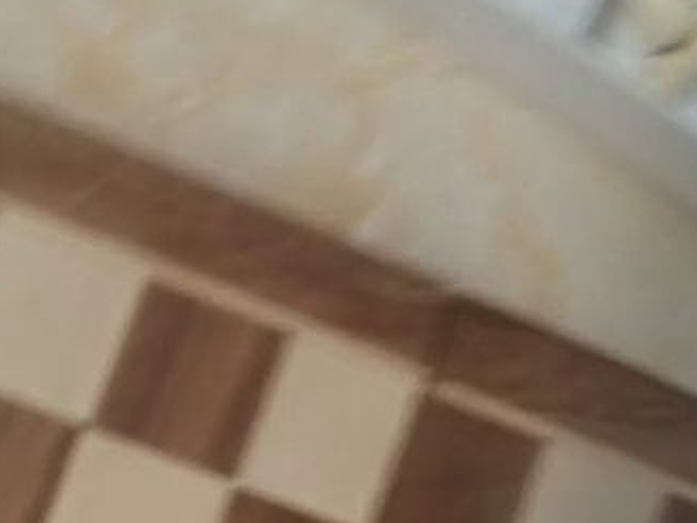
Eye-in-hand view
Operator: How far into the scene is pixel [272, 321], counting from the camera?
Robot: Approx. 0.206 metres.
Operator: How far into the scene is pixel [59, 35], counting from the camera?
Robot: Approx. 0.227 metres.
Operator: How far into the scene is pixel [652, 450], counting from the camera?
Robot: Approx. 0.226 metres.
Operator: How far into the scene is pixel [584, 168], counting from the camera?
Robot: Approx. 0.256 metres.
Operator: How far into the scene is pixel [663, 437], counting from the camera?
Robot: Approx. 0.227 metres.
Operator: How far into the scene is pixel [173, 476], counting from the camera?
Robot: Approx. 0.198 metres.
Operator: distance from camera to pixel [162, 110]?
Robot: Approx. 0.231 metres.
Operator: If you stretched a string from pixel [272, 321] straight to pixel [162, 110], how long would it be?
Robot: Approx. 0.056 metres.
